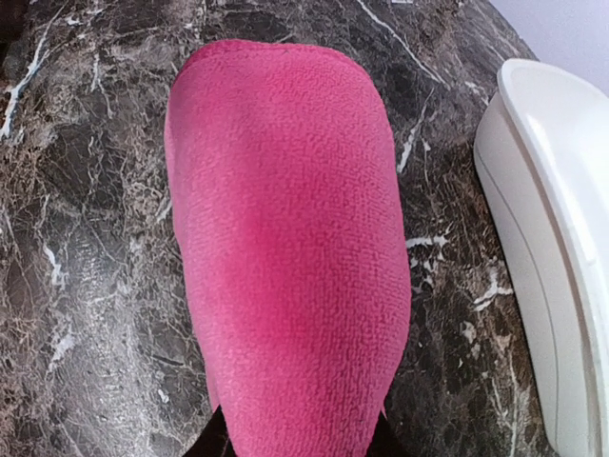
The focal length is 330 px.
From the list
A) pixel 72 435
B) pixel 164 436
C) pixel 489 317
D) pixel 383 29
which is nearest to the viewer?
pixel 164 436

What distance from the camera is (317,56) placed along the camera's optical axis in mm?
90

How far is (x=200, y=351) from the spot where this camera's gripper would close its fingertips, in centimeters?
8.5

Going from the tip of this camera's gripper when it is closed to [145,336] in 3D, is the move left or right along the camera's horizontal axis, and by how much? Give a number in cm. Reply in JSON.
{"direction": "left", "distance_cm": 8.2}

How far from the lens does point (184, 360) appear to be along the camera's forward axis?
0.514 feet

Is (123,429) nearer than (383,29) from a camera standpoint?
Yes

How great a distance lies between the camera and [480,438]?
16.7 centimetres

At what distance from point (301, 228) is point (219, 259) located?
0.020 meters

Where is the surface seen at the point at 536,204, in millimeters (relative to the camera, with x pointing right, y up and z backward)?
(150, 15, -165)

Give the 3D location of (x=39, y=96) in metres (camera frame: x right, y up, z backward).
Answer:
(-0.207, 0.107, -0.192)

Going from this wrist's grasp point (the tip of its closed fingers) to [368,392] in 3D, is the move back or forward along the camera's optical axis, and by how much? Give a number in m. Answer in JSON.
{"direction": "back", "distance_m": 0.031}

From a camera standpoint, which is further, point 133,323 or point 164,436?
point 133,323

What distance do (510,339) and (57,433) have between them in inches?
11.99

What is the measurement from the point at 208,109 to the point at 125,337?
0.444 feet

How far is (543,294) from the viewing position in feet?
0.554

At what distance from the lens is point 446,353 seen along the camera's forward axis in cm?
18.4

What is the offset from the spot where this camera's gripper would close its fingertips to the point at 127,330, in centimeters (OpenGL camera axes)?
(-9.2, -0.3, -6.2)

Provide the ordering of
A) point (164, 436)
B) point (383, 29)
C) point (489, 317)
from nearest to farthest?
1. point (164, 436)
2. point (489, 317)
3. point (383, 29)

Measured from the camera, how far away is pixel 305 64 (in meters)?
0.088

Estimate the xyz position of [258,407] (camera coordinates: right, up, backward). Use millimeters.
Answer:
(-8, -37, -61)

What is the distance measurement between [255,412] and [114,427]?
0.135 metres

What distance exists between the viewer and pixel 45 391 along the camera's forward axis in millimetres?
131

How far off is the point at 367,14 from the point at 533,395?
1.293 feet

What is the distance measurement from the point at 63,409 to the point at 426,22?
0.491 m

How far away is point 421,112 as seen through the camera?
0.830ft

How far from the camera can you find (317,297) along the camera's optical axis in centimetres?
6.7
